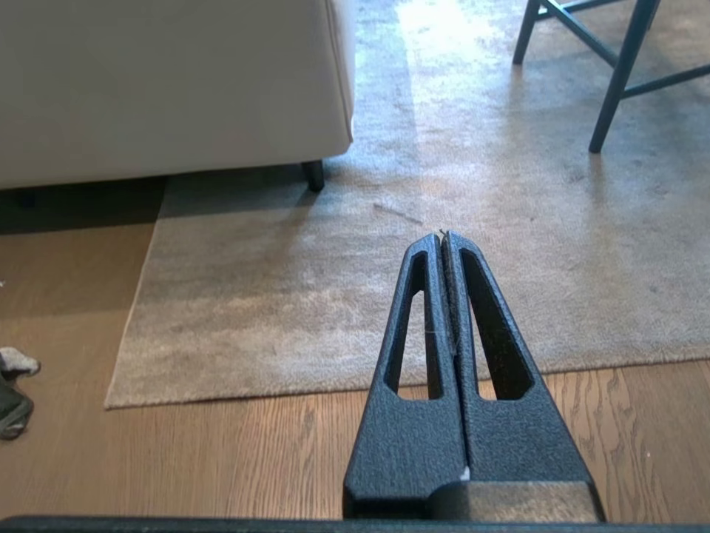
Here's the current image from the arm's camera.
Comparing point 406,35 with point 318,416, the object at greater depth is point 406,35.
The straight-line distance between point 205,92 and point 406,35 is 77.2 centimetres.
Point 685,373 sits 70.7 centimetres from the camera.
